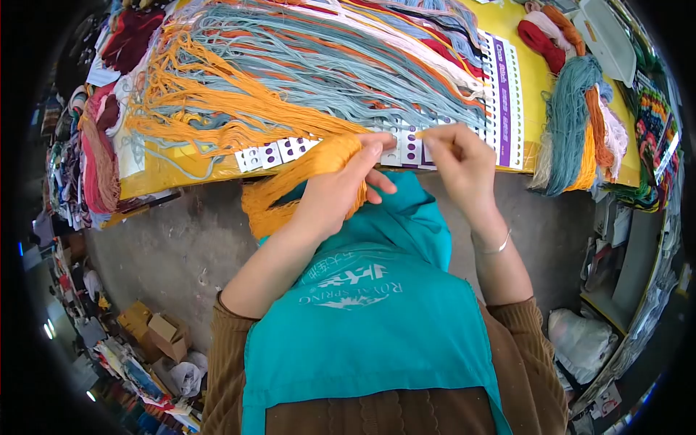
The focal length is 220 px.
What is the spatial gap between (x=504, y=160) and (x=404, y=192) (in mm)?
205

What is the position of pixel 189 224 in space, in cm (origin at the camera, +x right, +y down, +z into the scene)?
(-105.9, 7.1, 108.4)

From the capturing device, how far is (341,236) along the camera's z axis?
0.382m

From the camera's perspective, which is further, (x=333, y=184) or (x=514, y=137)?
(x=514, y=137)

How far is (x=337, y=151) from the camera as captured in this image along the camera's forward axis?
224 mm

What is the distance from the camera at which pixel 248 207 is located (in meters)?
0.471

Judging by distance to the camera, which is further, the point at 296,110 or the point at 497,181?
the point at 497,181

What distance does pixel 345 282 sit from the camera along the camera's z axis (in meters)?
0.231

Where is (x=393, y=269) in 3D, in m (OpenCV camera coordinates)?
(0.037, 0.064, 0.244)

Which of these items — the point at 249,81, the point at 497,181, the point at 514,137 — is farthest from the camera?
the point at 497,181

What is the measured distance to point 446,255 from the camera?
1.437 feet

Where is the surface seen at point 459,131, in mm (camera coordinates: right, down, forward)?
(104, -86, 208)

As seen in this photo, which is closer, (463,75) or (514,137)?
(463,75)

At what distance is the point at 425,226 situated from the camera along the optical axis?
41.7 cm

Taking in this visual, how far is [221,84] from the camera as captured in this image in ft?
0.876

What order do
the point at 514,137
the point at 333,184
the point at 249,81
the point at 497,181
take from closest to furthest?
1. the point at 333,184
2. the point at 249,81
3. the point at 514,137
4. the point at 497,181

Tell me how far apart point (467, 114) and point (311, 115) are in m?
0.229

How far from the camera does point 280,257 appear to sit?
235 millimetres

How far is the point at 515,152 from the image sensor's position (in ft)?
0.977

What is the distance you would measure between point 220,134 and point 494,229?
1.442 feet

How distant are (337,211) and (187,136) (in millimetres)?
346

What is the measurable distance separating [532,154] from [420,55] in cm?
25.1

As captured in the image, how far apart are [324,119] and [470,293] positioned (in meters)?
0.292
